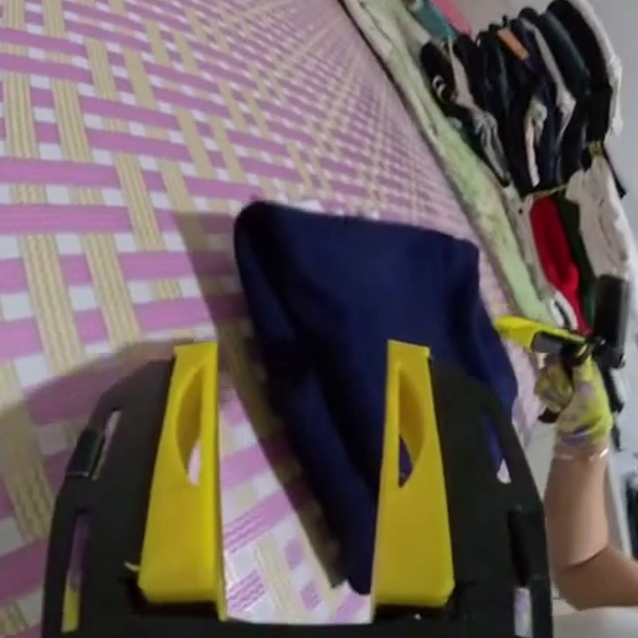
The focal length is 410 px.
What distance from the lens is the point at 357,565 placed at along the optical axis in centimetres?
20.4

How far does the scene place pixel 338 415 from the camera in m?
0.222

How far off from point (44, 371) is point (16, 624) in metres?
0.097

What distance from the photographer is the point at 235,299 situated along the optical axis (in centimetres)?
24.4

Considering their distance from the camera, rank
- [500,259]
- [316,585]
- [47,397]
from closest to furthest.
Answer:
[47,397] < [316,585] < [500,259]

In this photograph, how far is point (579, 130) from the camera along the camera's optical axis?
1.004 meters

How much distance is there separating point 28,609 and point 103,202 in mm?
189

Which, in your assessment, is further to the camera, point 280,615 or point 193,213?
point 193,213

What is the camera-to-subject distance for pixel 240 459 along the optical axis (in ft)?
0.652

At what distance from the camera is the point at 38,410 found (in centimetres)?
13.6

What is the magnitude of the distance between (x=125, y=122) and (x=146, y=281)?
113mm

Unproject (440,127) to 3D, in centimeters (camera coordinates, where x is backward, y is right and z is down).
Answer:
(-91.1, 28.8, -46.1)

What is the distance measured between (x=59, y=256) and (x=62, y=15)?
0.204 metres

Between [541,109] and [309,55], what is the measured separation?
72.0 cm

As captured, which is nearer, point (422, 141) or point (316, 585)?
point (316, 585)

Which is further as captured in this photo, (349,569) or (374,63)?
(374,63)

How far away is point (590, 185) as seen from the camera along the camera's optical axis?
838mm

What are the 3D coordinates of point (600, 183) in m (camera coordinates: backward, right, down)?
(-0.813, 0.657, -0.327)

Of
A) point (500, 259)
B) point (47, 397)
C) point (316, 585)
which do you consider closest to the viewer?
point (47, 397)

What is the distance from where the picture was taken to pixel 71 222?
17.8 cm

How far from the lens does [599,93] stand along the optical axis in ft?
2.764

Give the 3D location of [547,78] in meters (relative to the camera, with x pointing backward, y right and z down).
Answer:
(-0.866, 0.579, -0.620)

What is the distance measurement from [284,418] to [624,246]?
0.897 metres
